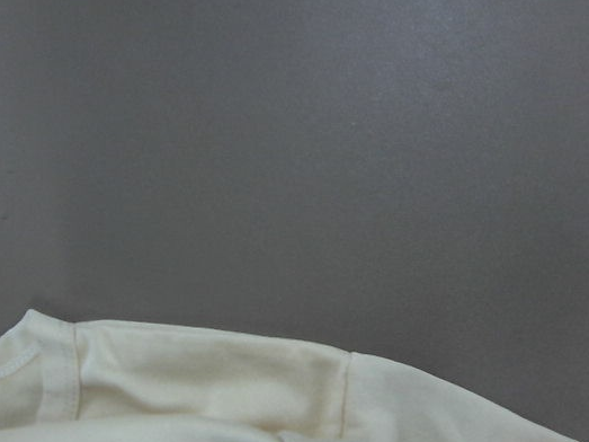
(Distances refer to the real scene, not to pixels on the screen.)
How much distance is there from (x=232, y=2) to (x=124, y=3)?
0.052 meters

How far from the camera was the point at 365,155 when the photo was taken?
0.704 ft

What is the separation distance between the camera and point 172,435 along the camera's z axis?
0.640 ft

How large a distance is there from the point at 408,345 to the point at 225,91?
0.427 ft

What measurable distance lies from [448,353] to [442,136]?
3.33 inches

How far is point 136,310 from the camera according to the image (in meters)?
0.220

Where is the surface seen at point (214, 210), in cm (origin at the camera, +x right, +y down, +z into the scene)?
(-3.4, -0.5, 22.0)

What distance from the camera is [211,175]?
222 millimetres

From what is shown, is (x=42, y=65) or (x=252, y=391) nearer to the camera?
(x=252, y=391)

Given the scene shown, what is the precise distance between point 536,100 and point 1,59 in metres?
0.240

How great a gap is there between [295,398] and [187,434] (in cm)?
4.3

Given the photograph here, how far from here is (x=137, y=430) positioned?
19.8 cm

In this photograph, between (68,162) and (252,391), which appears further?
(68,162)

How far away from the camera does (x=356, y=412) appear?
199mm

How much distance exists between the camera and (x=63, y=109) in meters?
0.236

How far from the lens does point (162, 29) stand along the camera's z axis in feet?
0.767

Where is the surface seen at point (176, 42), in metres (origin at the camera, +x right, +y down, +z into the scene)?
(-0.053, -0.080, 0.232)

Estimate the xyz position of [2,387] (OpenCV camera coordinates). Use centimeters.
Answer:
(-12.8, 7.3, 22.2)

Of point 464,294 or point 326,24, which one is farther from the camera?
point 326,24

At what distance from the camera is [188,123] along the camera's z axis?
227 millimetres

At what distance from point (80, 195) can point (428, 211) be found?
0.150 meters
